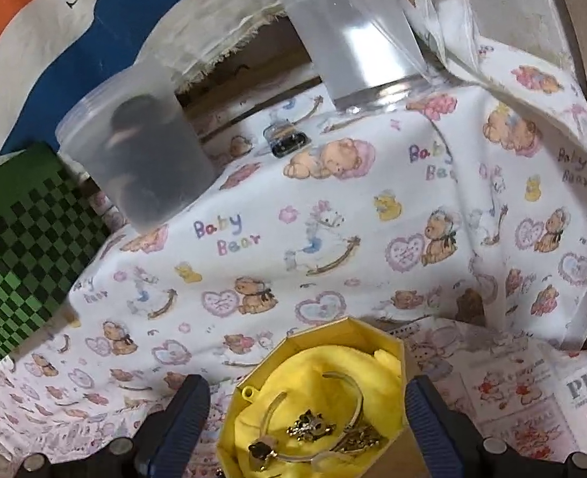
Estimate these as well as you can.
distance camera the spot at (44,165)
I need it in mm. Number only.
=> 249
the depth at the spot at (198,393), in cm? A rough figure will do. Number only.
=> 9
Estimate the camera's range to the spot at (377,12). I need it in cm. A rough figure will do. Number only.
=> 17
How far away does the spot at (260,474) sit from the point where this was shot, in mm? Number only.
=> 146
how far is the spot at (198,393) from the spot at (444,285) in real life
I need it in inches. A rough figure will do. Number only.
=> 7
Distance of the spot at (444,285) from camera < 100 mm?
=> No.
